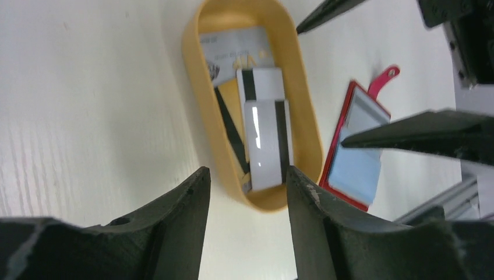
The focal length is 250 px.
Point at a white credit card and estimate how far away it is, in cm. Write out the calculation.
Position in the image: (268, 125)
Edge pixels: (265, 100), (273, 186)
Size in the image = √((273 - 265)² + (186 - 100)²) = 86 px
Physical size ≈ 8.6 cm
Distance = focal length × physical size / size in the image = 250 × 8.6 / 86 = 25.0 cm
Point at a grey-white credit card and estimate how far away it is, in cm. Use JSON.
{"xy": [235, 48], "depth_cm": 23.9}
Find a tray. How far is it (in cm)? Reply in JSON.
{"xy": [222, 14], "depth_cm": 23.3}
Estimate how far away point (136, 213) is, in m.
0.08
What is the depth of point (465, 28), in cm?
15.1
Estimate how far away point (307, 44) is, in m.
0.30
